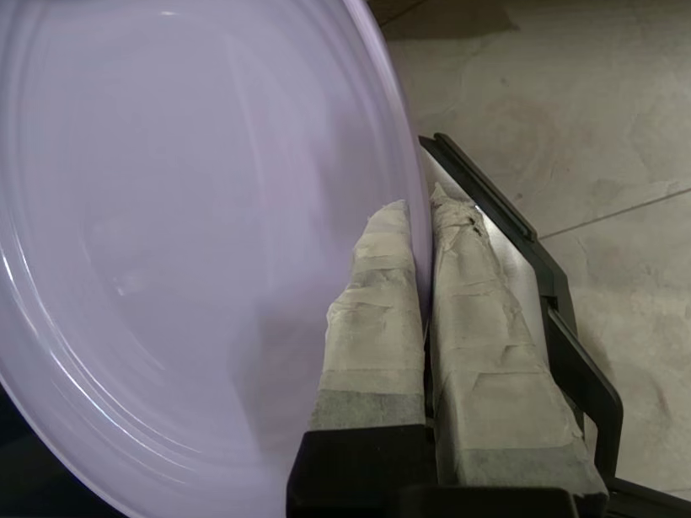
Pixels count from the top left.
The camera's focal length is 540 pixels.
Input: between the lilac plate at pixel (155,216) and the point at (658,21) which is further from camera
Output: The point at (658,21)
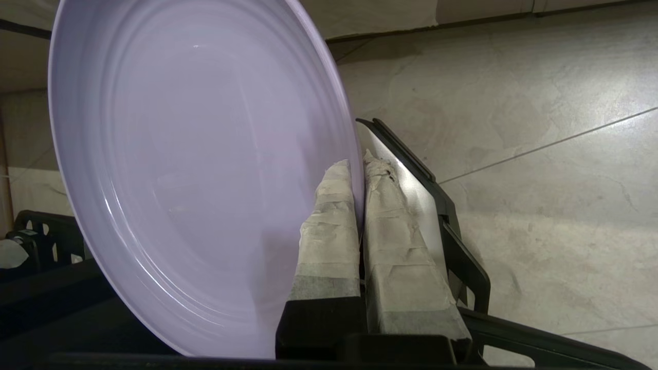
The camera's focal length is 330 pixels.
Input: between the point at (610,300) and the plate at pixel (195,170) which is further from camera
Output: The point at (610,300)
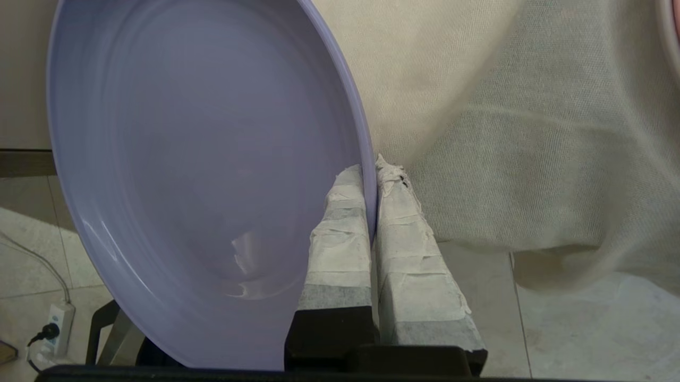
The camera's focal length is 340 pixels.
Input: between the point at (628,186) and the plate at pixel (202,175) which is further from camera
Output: The plate at pixel (202,175)
